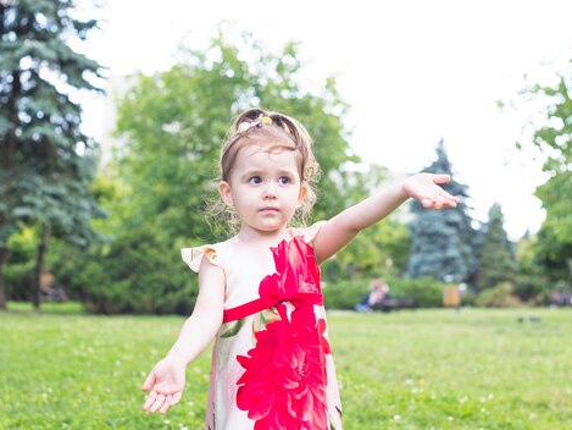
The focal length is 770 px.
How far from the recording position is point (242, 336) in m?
2.83

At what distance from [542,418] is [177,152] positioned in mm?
21890

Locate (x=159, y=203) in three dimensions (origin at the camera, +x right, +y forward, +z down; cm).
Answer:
(-445, 2682, -41)

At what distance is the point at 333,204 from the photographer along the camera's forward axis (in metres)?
27.2

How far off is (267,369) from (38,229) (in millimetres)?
21711

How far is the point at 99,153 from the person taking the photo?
106 ft

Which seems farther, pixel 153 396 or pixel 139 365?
pixel 139 365

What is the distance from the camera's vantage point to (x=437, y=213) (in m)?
50.2

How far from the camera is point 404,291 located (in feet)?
129

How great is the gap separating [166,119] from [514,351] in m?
18.1

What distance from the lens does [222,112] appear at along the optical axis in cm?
2652

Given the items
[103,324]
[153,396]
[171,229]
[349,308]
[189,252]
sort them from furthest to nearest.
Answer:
1. [349,308]
2. [171,229]
3. [103,324]
4. [189,252]
5. [153,396]

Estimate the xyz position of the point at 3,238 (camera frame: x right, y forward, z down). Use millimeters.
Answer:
(-7382, 19806, 620)

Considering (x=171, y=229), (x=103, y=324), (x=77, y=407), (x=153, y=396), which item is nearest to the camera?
(x=153, y=396)

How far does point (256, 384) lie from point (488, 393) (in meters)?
5.25

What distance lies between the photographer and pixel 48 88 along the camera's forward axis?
20.5 meters

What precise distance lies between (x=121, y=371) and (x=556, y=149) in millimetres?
14070

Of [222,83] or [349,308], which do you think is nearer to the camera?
[222,83]

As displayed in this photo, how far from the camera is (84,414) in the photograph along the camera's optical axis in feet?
19.0

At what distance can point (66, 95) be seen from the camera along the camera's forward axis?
2110 cm

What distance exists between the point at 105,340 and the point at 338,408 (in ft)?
30.9

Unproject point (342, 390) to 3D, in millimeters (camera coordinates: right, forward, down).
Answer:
(537, 7394, 1679)

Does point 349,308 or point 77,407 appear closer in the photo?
point 77,407
